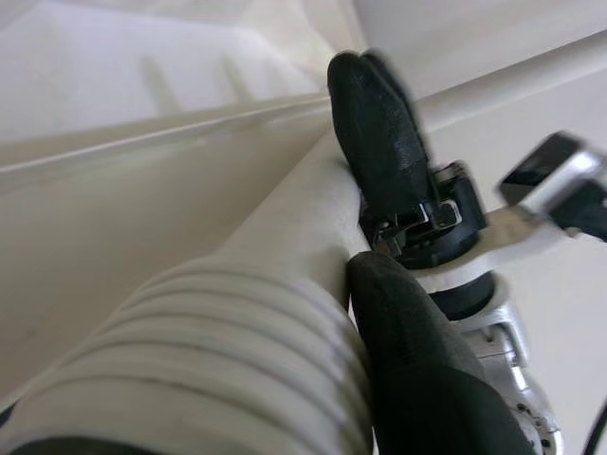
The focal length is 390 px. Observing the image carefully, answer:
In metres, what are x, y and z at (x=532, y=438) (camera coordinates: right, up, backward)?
(0.119, -0.113, -0.209)

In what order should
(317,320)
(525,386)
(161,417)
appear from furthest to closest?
(525,386)
(317,320)
(161,417)

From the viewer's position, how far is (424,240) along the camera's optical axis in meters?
0.178

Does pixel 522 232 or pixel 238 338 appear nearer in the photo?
pixel 238 338

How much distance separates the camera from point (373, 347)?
7.1cm

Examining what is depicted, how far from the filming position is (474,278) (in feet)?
0.633

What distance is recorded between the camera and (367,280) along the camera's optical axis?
82 mm

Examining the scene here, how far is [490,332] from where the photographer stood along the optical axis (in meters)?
0.212

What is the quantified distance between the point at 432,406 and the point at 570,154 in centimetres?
14.8

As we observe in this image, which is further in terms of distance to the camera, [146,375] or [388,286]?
[388,286]

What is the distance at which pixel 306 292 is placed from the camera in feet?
0.244

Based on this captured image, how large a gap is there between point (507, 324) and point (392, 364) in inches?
6.79

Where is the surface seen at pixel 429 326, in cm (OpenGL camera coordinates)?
(2.1, -1.7, -6.8)

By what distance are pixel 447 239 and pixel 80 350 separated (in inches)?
6.01

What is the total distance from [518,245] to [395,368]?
0.428ft

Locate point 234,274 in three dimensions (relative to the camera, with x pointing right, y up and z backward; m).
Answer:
(-0.014, -0.009, -0.074)

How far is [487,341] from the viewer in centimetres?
21.5

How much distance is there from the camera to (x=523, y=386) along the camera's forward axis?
0.221 metres

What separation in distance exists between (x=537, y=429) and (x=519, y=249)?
11.2 centimetres

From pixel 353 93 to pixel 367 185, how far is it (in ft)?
0.121

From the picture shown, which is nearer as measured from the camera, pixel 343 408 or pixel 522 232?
pixel 343 408

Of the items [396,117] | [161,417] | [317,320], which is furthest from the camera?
[396,117]

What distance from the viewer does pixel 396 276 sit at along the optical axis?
80 millimetres
